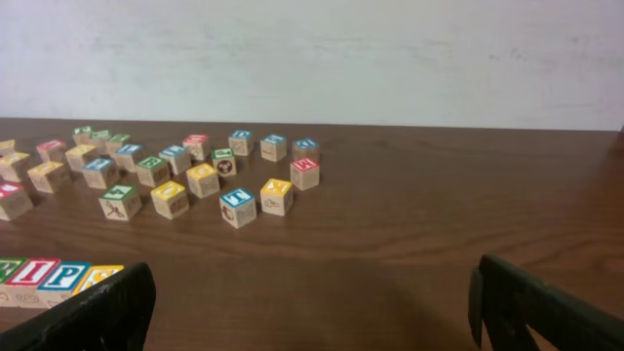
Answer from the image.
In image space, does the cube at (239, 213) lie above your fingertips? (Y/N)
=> Y.
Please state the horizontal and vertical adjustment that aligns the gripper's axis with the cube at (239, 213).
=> 7.9 cm to the left, 11.4 cm down.
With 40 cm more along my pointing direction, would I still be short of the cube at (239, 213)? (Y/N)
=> N.
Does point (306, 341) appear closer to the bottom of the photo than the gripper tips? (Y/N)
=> Y.
